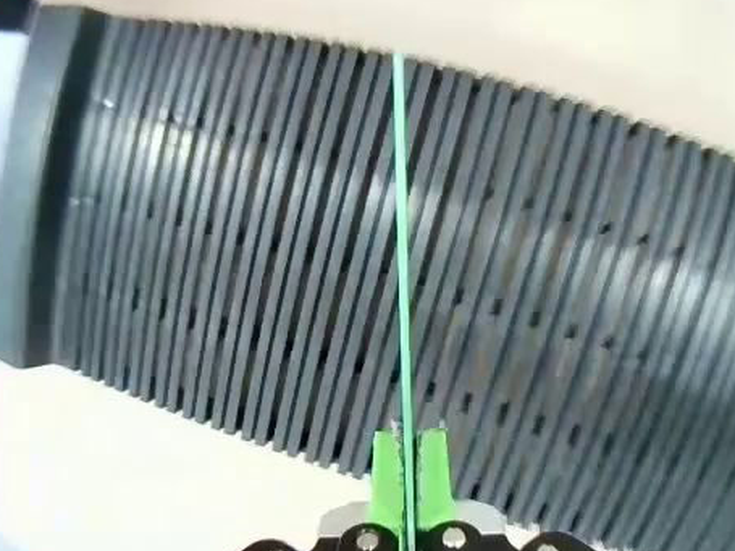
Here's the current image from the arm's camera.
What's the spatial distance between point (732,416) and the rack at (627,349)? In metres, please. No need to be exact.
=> approx 0.06 metres
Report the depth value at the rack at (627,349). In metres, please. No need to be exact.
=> 0.22 metres from the camera.
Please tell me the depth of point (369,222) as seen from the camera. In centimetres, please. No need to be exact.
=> Approximately 23 centimetres.
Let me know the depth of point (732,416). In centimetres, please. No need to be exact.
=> Close to 21 centimetres.
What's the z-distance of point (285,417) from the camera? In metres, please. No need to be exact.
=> It's 0.25 metres away.
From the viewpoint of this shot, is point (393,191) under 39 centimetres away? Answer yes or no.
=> yes
